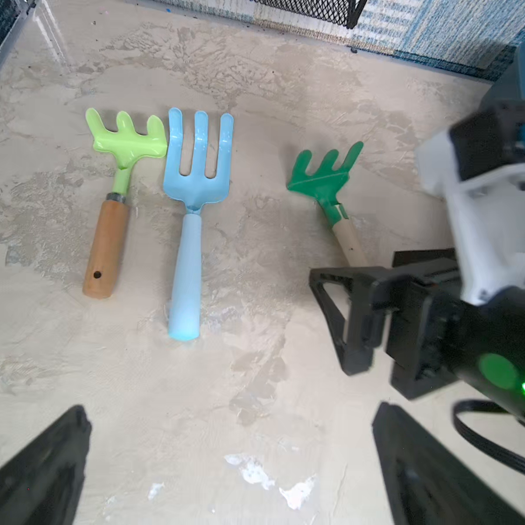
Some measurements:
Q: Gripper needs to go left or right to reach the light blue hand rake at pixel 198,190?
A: Confirmed: left.
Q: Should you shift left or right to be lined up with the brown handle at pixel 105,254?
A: From what I can see, left.
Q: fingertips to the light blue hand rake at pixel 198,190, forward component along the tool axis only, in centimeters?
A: Approximately 21.8 cm.
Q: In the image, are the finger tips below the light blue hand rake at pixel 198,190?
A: Yes.
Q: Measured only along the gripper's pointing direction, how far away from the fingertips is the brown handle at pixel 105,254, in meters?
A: The brown handle at pixel 105,254 is 0.159 m ahead.
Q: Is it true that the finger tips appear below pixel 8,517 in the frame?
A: No.
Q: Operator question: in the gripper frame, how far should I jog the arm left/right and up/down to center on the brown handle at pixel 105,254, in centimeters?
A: The gripper should go 11.1 cm to the left and 2.3 cm down.
